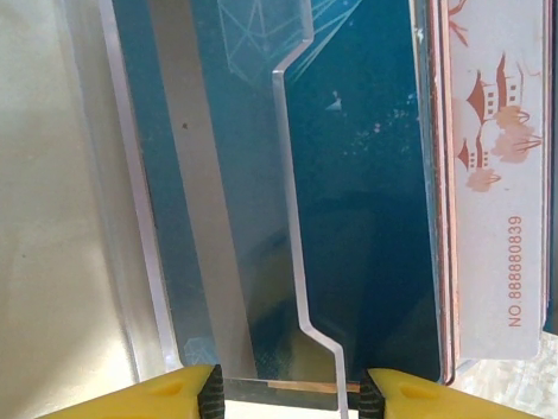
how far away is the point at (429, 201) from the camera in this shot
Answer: Approx. 76mm
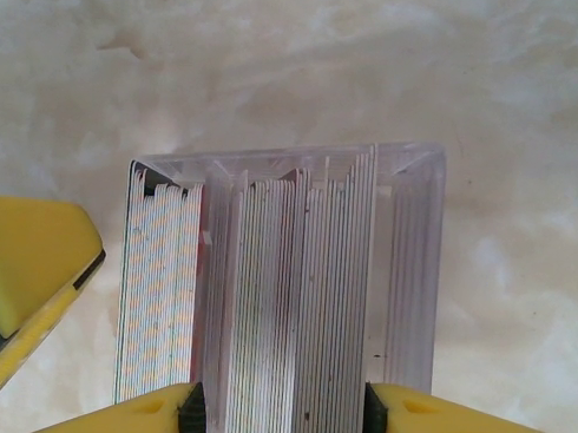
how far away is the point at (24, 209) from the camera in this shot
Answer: Approx. 110mm
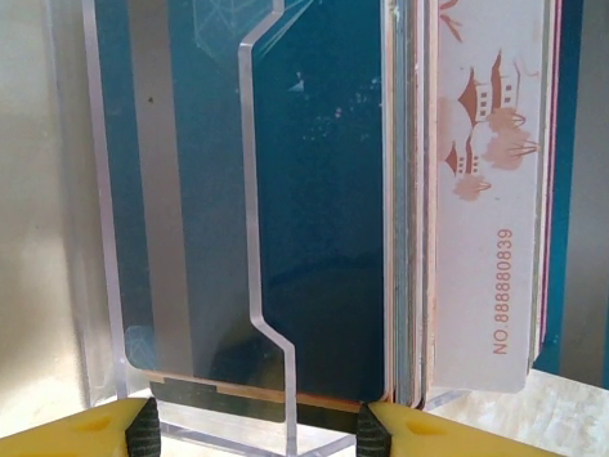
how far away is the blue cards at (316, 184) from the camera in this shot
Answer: Approx. 84mm
